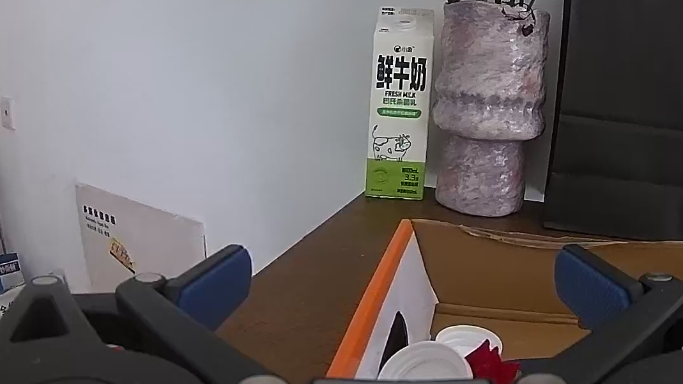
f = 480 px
[INFO] the flower vase at column 491, row 82 span across (metres): 0.122
[INFO] the milk carton at column 402, row 45 measured width (metres): 0.070
[INFO] physical length of the milk carton at column 402, row 45 (metres): 0.231
[INFO] the milk carton at column 402, row 45 to the flower vase at column 491, row 82 straight line (metres): 0.120
[INFO] the flower vase at column 491, row 82 longest visible dimension (metres): 0.239
